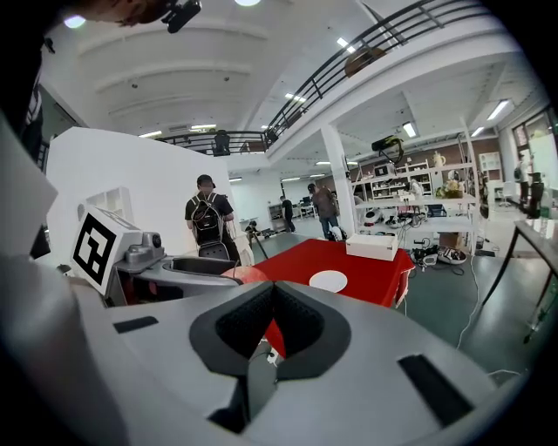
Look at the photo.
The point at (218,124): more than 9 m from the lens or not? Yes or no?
no

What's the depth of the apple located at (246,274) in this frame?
about 15.1 cm

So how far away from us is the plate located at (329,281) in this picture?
about 50.3 cm

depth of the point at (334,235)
about 221.0 cm

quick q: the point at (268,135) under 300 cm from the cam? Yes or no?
no

